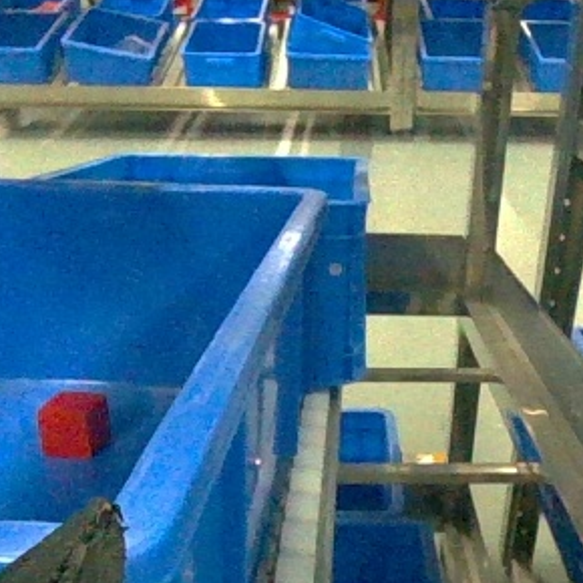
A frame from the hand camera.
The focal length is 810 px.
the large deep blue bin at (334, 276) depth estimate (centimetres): 67
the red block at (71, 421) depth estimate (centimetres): 55
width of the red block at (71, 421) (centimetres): 5
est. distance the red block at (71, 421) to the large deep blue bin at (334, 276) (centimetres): 24
